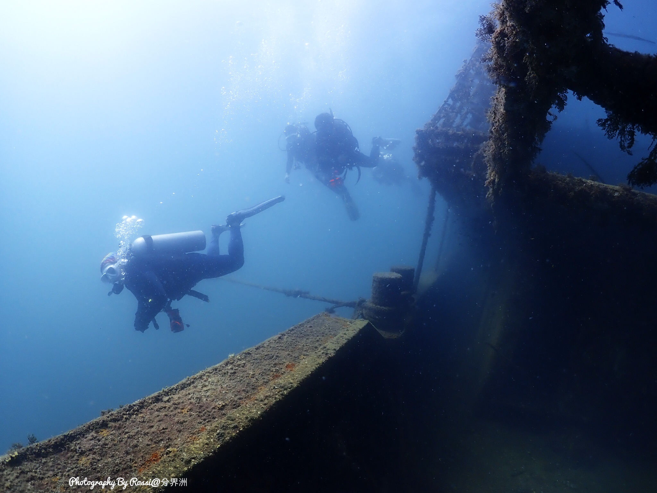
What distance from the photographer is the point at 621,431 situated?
458 centimetres

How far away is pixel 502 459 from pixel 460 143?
570 cm

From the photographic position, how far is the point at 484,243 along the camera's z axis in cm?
639

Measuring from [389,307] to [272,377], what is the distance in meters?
3.49

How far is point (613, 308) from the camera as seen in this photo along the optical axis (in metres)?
4.27

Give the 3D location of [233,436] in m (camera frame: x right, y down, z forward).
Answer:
(-0.64, 1.29, 2.04)

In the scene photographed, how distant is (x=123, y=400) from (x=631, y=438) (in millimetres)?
56937

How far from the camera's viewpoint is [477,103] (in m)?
8.98

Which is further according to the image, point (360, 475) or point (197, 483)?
point (360, 475)

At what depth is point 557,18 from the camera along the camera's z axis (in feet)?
6.47

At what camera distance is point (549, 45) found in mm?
2064

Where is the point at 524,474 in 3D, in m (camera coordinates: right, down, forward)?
(2.93, 3.41, 4.49)

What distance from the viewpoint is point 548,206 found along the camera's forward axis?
13.8 feet

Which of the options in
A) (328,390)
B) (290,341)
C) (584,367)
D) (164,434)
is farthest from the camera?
(584,367)

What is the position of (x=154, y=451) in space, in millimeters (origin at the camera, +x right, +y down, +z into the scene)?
(-1208, 1419, 2076)

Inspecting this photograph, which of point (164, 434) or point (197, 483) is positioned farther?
point (164, 434)

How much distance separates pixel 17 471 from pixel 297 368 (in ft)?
6.54

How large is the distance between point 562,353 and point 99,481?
19.3ft

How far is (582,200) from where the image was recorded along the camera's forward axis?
3436 millimetres

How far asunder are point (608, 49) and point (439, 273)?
6469mm

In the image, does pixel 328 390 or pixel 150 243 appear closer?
pixel 328 390

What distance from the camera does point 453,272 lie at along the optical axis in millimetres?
7254

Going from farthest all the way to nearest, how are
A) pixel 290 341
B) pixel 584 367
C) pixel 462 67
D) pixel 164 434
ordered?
pixel 462 67
pixel 584 367
pixel 290 341
pixel 164 434
